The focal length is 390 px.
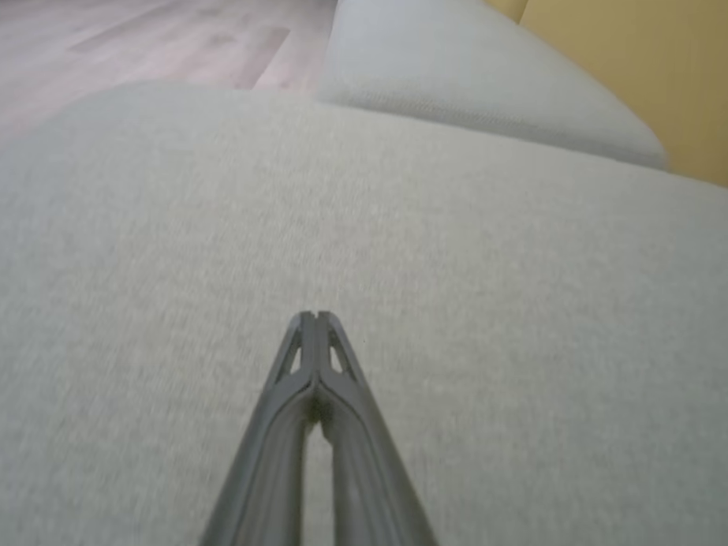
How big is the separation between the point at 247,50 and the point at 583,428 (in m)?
1.94

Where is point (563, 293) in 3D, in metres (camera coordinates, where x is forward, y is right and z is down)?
(0.223, 0.107, 0.011)

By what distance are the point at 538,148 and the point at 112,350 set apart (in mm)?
393

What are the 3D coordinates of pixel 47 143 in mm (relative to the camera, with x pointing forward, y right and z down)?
(247, -225, -94)

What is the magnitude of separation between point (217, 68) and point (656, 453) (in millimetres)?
1691

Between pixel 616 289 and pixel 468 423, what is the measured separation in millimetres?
135

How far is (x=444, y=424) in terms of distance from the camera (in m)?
0.16

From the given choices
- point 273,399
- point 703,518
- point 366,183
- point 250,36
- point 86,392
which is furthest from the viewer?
point 250,36

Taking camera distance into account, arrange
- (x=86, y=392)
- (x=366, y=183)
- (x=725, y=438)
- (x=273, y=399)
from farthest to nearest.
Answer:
1. (x=366, y=183)
2. (x=725, y=438)
3. (x=86, y=392)
4. (x=273, y=399)

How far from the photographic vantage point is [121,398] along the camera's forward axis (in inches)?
5.21

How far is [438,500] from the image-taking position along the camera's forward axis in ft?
0.45

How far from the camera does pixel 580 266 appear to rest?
243 millimetres

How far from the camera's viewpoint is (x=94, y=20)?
1.61 metres

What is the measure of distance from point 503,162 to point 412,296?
7.74 inches

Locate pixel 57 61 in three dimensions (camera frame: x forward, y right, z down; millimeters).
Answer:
(1211, -1063, -743)

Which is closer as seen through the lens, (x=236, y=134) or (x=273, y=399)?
(x=273, y=399)

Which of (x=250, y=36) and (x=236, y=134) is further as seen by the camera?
(x=250, y=36)

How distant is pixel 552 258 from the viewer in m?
0.24

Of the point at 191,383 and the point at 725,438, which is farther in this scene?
the point at 725,438

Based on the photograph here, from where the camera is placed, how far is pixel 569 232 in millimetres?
269

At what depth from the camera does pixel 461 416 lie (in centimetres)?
16.0

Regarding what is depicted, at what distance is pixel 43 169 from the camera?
0.22 m

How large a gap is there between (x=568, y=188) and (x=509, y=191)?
0.06m
